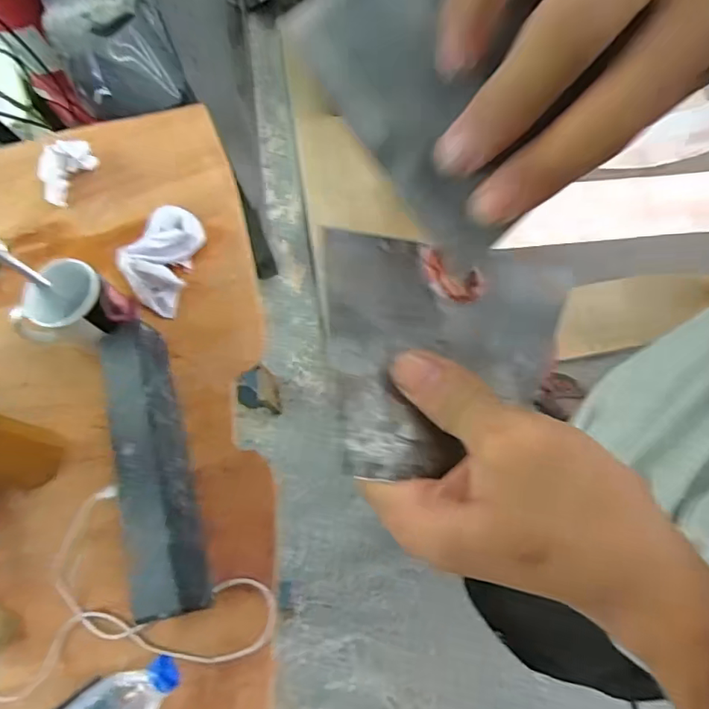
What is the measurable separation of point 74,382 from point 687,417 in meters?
0.628

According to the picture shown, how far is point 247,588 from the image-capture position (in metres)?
0.529

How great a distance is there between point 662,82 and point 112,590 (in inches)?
23.96

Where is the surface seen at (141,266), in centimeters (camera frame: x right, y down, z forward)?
(-26.4, -10.9, 64.6)

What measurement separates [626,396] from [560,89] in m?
0.388

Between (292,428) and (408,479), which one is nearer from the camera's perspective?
(408,479)

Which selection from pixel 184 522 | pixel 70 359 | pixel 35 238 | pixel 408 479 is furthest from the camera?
pixel 35 238

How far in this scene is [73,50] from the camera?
898 mm

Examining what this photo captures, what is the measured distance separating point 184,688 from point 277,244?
1.174 m

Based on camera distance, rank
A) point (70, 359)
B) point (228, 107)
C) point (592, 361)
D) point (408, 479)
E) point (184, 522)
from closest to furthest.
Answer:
point (408, 479)
point (184, 522)
point (70, 359)
point (592, 361)
point (228, 107)

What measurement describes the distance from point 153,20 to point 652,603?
44.07 inches

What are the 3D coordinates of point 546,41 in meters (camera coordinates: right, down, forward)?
(0.053, -0.086, 0.143)

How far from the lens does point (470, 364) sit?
22.0 cm

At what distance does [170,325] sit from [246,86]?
1.096m

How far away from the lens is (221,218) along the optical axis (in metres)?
0.687

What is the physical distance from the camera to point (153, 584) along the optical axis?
478 millimetres

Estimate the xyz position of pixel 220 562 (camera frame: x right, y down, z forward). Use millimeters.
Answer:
(-138, 213, 538)

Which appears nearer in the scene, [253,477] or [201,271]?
[253,477]

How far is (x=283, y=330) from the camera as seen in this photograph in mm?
1393

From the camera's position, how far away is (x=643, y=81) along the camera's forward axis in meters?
0.147

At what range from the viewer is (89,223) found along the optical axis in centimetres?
71.9

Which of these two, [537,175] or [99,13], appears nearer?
[537,175]

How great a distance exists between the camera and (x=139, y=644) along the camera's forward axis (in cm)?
51.8
